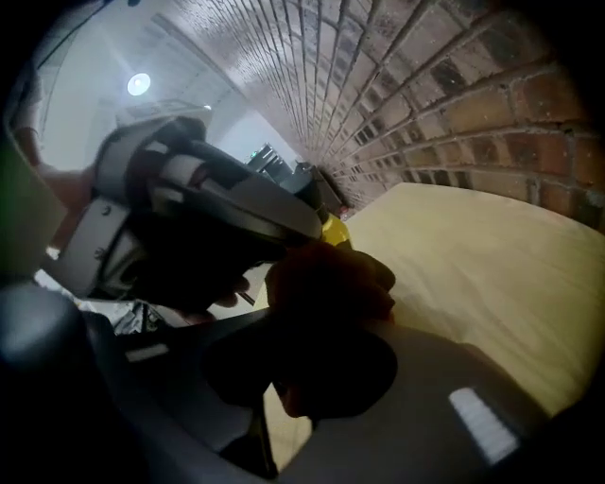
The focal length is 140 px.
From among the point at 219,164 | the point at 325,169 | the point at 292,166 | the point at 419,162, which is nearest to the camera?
the point at 219,164

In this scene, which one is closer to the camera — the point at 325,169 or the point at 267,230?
the point at 267,230

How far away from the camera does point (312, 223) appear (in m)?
0.09

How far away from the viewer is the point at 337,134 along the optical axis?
616 millimetres

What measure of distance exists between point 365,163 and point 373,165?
0.07 meters

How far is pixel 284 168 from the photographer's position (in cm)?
489.4

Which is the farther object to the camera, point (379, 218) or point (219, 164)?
point (379, 218)

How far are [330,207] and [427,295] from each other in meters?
1.79

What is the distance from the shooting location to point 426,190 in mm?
279

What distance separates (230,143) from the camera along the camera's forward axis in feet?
14.64

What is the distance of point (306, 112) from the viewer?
0.72 meters

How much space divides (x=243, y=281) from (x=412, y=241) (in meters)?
0.26

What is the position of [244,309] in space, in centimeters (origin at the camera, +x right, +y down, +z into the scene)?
(-68.6, 86.9, 150.2)

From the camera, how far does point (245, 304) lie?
1470mm

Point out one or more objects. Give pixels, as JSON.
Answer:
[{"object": "cloth", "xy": [327, 282]}]

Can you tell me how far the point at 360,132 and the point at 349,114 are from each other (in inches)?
2.98

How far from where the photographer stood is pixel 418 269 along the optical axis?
164mm

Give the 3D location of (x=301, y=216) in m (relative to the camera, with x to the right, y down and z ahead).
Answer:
(-0.001, -0.011, 0.085)
